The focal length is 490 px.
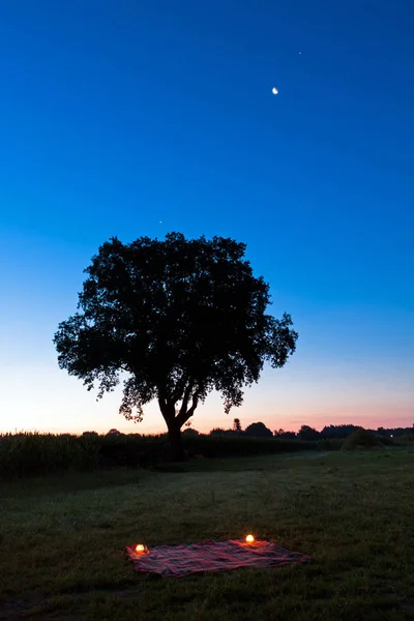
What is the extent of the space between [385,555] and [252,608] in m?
2.43

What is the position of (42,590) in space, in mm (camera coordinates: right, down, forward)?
(-1721, 2937, 5145)

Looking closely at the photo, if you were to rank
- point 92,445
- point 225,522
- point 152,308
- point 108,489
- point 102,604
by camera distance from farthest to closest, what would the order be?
1. point 152,308
2. point 92,445
3. point 108,489
4. point 225,522
5. point 102,604

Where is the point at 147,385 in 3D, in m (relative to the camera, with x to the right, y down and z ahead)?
(-3.37, 4.25, 27.80)

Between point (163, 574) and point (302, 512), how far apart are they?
14.5 ft

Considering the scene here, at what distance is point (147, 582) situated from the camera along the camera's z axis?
5.28m

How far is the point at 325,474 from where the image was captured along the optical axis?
54.5 ft

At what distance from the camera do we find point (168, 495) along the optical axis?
496 inches

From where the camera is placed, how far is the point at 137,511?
32.8ft

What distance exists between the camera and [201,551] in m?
6.50

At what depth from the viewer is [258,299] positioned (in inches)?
1168

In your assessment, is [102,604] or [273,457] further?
[273,457]

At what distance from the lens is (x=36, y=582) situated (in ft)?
17.7

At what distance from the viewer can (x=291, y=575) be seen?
5.38 m

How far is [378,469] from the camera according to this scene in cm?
1700

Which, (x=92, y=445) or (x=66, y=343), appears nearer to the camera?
(x=92, y=445)

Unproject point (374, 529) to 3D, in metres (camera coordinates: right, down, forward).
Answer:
(2.58, 3.38, 7.56)

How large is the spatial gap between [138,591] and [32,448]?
636 inches

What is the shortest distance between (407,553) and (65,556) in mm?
4392

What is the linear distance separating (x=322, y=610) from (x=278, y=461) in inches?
906

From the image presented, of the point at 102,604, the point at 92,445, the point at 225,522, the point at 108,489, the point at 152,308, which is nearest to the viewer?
the point at 102,604

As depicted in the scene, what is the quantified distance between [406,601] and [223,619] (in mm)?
1795

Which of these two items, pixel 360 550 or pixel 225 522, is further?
pixel 225 522
